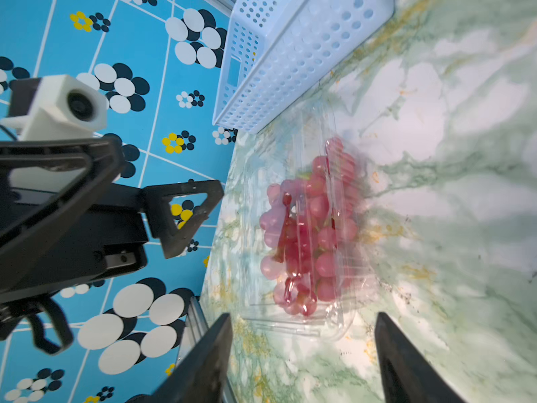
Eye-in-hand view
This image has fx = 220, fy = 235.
The arm brings its fingertips to the pale blue perforated basket seen at (290, 39) by translating the gripper 10 mm left, 122 mm up and 232 mm forward.
In the gripper's forward direction, the gap from the tips to the container seen at (312, 266) measures 78 mm.
With respect to the fingers, the container seen at (312, 266) is located on the right.
